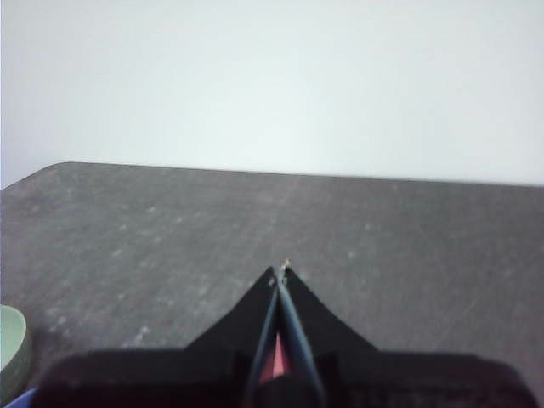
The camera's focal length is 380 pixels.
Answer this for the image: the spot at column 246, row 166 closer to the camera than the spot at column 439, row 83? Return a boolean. false
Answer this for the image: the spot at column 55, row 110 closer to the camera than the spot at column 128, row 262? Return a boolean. false
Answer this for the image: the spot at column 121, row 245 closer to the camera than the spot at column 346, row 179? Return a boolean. true
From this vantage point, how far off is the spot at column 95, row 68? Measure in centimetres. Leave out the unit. 85.6
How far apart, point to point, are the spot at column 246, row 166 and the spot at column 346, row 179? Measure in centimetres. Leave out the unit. 22.9
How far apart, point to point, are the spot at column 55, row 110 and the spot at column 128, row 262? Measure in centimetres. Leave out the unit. 55.2
